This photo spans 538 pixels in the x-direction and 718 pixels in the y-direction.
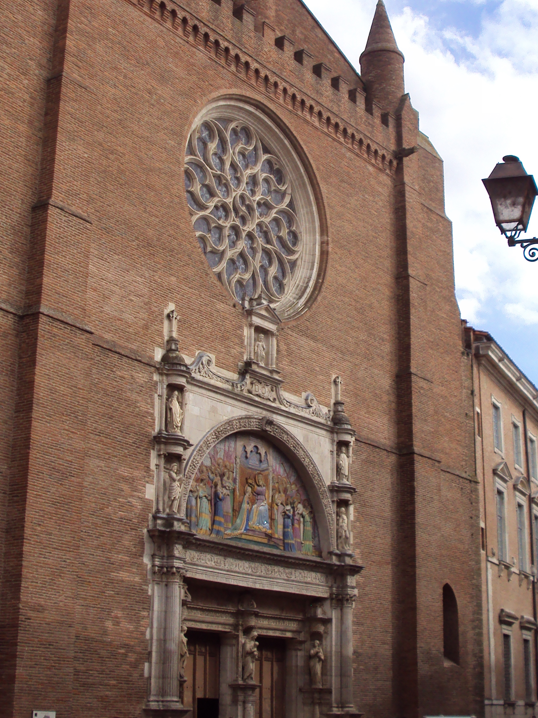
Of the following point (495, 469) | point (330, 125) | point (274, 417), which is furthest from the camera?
point (495, 469)

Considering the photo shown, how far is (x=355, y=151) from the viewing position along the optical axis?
27.9 m

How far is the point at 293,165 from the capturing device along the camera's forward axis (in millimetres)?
26226

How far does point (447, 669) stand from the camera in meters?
26.1

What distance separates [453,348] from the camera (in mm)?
29233

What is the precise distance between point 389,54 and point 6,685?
20485 millimetres

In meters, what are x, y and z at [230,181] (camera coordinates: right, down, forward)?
(-0.84, -3.90, 24.37)

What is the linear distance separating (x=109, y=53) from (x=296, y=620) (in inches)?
468

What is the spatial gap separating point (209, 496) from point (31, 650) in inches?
208

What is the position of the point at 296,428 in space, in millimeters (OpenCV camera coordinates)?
(583, 1437, 23428)

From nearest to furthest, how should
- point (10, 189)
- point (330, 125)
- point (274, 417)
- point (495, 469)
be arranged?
point (10, 189)
point (274, 417)
point (330, 125)
point (495, 469)

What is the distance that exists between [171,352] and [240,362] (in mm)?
2259

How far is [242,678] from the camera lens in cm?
2126

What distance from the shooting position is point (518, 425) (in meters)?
37.6

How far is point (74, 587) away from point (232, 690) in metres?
5.05

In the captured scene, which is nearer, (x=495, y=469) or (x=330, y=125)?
(x=330, y=125)

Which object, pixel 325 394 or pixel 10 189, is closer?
pixel 10 189

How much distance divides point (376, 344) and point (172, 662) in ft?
33.7

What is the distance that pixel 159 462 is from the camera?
20.0 m

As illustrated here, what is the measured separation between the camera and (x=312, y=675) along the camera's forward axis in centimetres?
2289

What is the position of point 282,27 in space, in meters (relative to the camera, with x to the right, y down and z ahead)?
(0.35, -8.36, 27.74)

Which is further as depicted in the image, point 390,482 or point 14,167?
point 390,482

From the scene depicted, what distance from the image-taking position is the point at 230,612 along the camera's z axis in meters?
21.5
